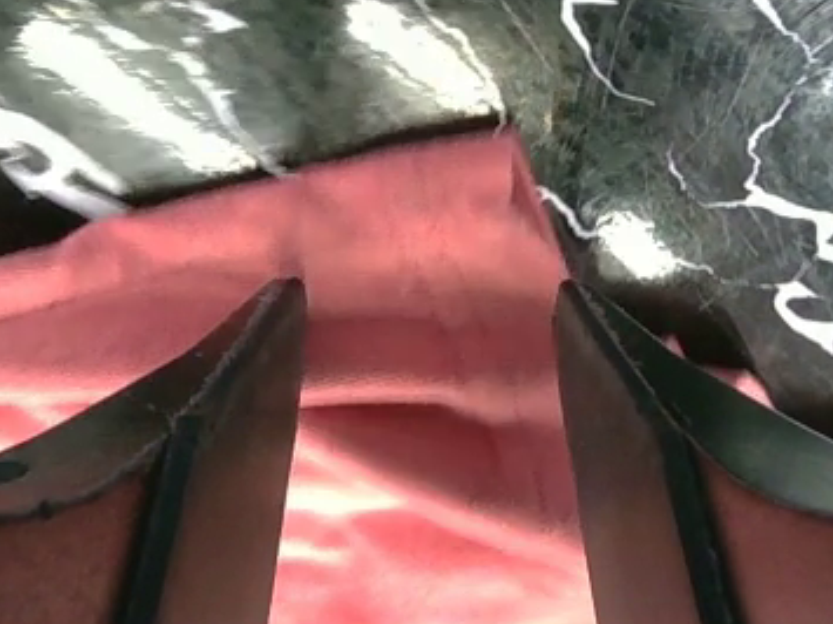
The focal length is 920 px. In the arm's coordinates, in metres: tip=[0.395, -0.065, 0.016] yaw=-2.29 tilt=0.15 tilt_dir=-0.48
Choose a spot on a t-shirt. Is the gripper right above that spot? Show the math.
T-shirt: pixel (404, 219)
Going straight down, the gripper lands at: (426, 281)
Error right in the picture ≈ -0.003 m
Error up in the picture ≈ 0.013 m
Picture right, in the arm's axes = (cos(yaw), sin(yaw)) = (cos(-2.29), sin(-2.29)) = (-0.659, -0.752)
Picture up, in the arm's axes = (-sin(yaw), cos(yaw)) = (0.752, -0.659)
Move = error right × picture right + error up × picture up = -0.003 × (-0.659, -0.752) + 0.013 × (0.752, -0.659) = (0.012, -0.006) m
Goal = tip + move = (0.395, -0.065) + (0.012, -0.006) = (0.407, -0.071) m
Length of the move = √(0.012² + (-0.006)²) = 0.013 m
Lined up (within 0.02 m)? 0.013 < 0.02, so yes
